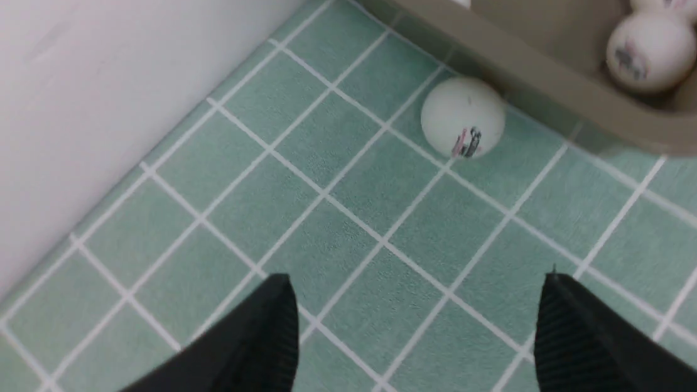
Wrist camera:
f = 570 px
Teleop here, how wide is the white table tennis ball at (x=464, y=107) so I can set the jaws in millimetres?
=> 44 mm.
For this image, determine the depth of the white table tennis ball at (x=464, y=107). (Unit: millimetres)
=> 285 mm.
